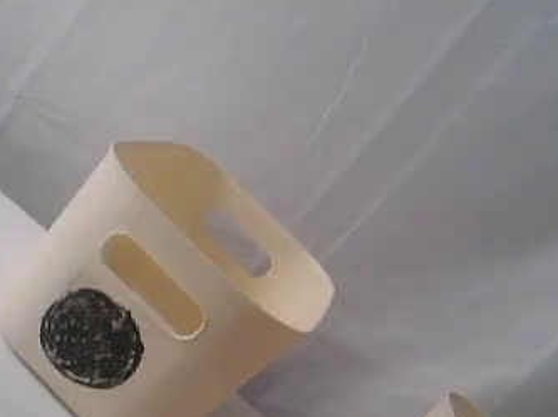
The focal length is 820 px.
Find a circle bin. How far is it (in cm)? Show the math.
Pixel: (133, 312)
Edges: (67, 208), (242, 384)
Apparent size = sqrt((242 - 67)^2 + (384 - 208)^2) = 248 px
Physical size ≈ 15.4 cm
Distance from the camera = focal length * physical size / apparent size = 820 * 15.4 / 248 = 50.9 cm
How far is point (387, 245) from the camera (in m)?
0.768
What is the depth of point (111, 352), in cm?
50.9
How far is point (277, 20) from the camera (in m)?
0.727
